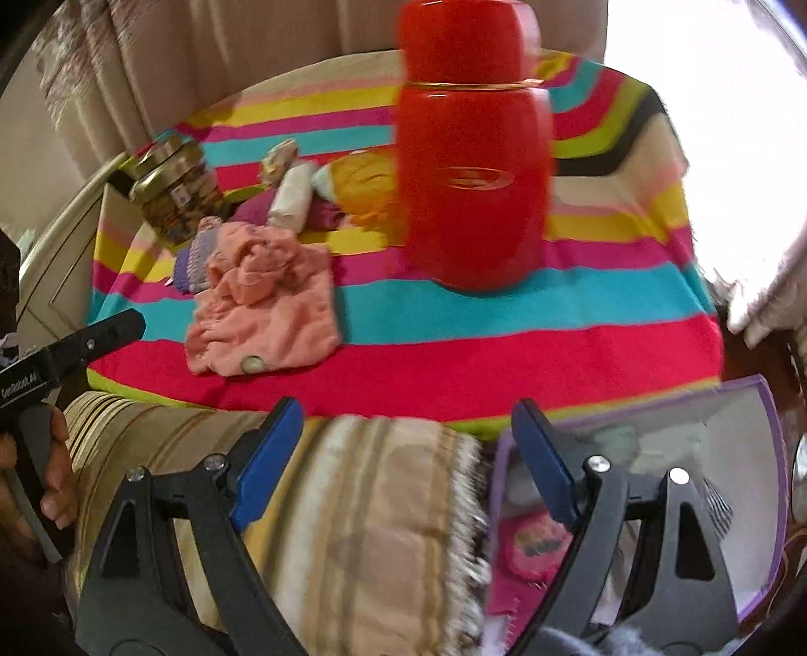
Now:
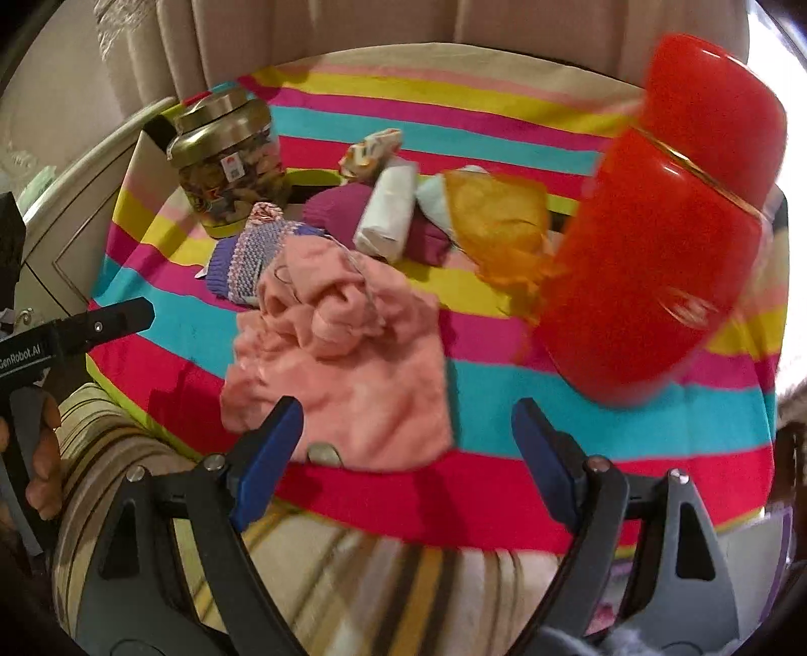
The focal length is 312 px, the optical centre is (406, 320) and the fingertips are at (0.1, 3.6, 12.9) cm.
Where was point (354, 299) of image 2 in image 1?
[259, 252]
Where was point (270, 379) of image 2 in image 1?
[218, 327]
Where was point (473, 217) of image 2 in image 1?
[348, 184]
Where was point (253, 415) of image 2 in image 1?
[208, 352]
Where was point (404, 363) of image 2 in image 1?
[302, 293]
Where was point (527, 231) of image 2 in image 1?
[384, 181]
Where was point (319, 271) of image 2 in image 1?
[235, 241]
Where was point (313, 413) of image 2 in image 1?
[246, 341]
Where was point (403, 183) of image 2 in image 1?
[300, 177]
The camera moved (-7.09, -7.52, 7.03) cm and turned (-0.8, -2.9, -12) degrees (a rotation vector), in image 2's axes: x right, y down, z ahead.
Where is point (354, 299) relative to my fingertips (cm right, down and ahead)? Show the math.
In image 1: (259, 252)
Lens distortion: too large to triangulate
Depth by eye ≈ 18.2 cm
Right of the camera = (x - centre x) * depth / focal length = (354 - 406) * 18.2 / 312 = -3.0 cm
Down from the camera = (y - centre y) * depth / focal length = (299 - 320) * 18.2 / 312 = -1.2 cm
Offset = (right, down, depth) - fingertips = (-3.0, -1.2, 18.2) - (0.1, 3.6, 12.9) = (-3.1, -4.8, 5.3) cm
Between the fingers? no
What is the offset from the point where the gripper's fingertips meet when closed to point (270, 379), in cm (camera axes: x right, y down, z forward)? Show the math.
In image 1: (218, 327)
Lens distortion: too large to triangulate
Depth by eye ≈ 20.0 cm
Right of the camera ≈ -9.5 cm
Down from the camera ≈ 4.1 cm
Offset = (right, down, depth) - fingertips = (-9.5, 4.1, 20.0) - (0.1, 3.6, 12.9) = (-9.6, 0.5, 7.1) cm
Between the fingers? no
